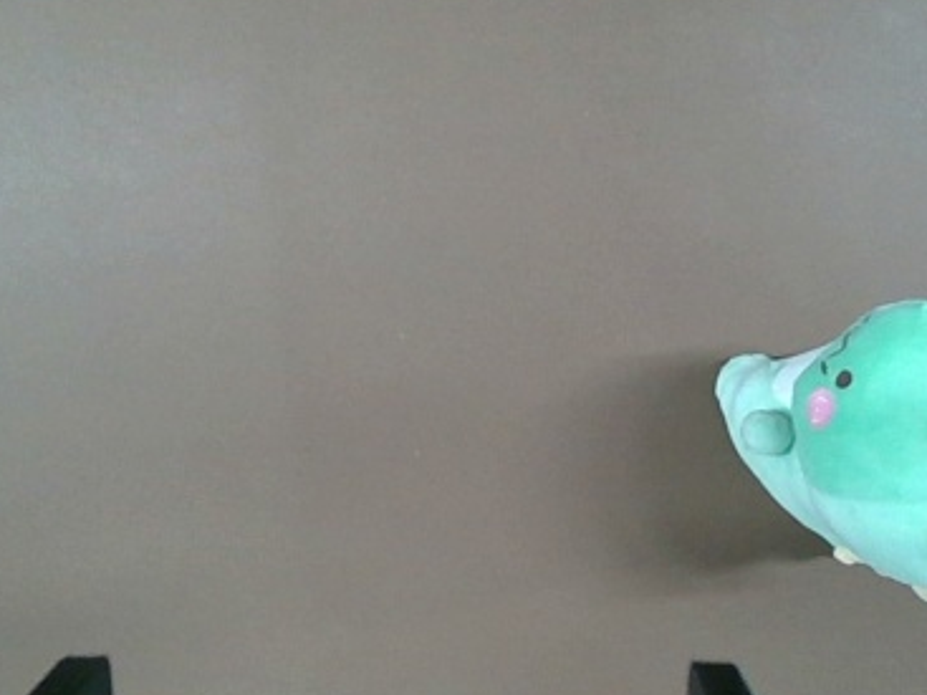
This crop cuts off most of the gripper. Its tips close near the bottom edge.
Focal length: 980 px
Measured against the claw, the green plush dinosaur located at (895, 441) lies right.
Only counting the approach direction, the green plush dinosaur located at (895, 441) is forward of the fingertip plane by 235 mm.
